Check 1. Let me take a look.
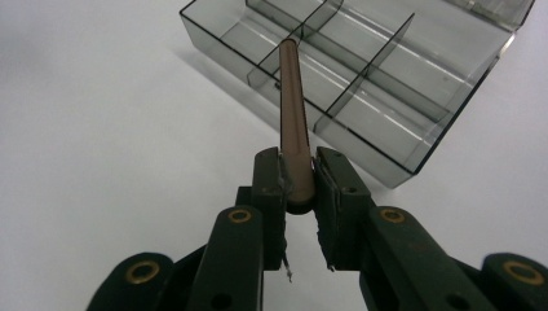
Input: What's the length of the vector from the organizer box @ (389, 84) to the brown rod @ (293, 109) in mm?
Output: ~103 millimeters.
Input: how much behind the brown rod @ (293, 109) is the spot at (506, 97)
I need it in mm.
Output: ~79 millimeters.
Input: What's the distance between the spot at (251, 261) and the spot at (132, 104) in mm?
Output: ~204 millimeters.
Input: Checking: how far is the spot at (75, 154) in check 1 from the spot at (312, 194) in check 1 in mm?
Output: ~196 millimeters.
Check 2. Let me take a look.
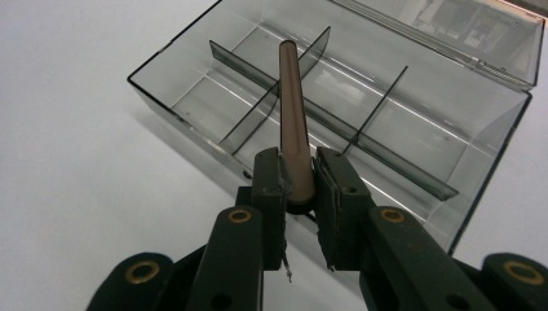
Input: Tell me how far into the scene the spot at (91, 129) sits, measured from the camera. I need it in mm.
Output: ~198 millimeters.
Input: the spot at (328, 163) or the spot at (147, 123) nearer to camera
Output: The spot at (328, 163).
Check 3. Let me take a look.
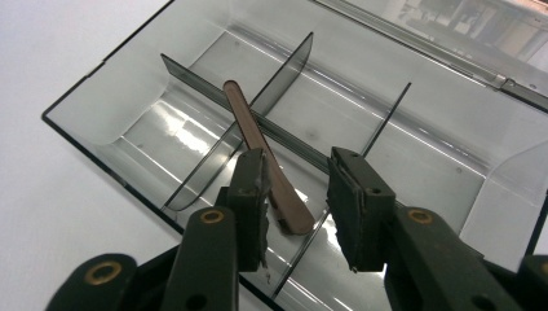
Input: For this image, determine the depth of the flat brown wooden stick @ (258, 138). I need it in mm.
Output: ~117 millimeters.
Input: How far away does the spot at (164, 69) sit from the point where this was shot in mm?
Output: ~162 millimeters.
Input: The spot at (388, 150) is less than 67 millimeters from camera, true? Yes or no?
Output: No.
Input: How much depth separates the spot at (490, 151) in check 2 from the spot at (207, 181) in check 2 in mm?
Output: ~37 millimeters.
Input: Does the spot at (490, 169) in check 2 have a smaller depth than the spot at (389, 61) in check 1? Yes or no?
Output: Yes.
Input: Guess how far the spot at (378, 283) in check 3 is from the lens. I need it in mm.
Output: ~130 millimeters.
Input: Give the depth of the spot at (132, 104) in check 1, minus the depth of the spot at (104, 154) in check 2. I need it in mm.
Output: 29 millimeters.
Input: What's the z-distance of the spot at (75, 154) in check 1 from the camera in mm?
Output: ~207 millimeters.
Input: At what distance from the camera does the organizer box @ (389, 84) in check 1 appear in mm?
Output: ~196 millimeters.
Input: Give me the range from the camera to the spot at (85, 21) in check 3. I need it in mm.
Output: ~195 millimeters.
